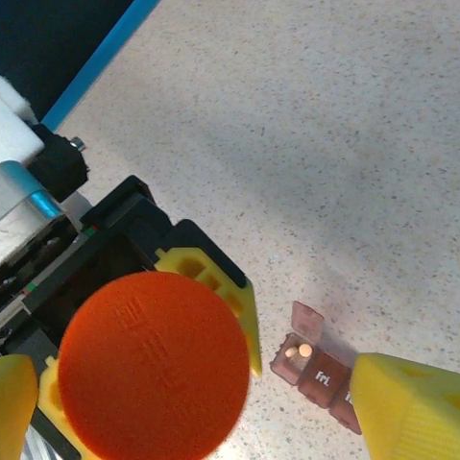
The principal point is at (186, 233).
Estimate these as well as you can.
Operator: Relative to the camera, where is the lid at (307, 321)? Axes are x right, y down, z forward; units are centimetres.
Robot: 9.8, 7.1, 30.3
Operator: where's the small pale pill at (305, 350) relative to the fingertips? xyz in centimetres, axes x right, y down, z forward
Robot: 9.9, 6.4, 22.3
